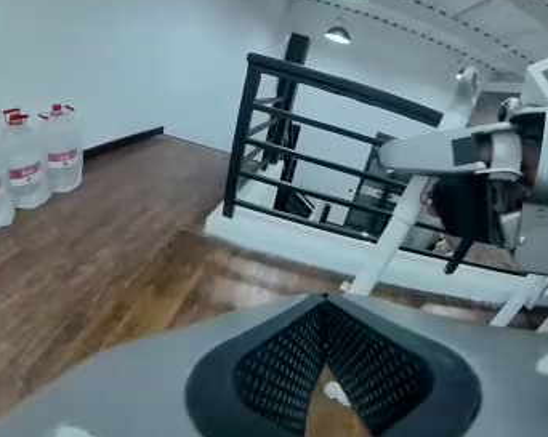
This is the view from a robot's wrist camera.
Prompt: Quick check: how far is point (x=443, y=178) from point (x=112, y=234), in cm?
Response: 145.3

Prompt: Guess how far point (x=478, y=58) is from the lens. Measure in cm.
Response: 372.6

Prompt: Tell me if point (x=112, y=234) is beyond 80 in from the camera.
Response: No.

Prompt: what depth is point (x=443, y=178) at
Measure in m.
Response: 0.167

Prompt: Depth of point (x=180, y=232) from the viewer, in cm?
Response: 136.6

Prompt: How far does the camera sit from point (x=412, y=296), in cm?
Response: 126.4

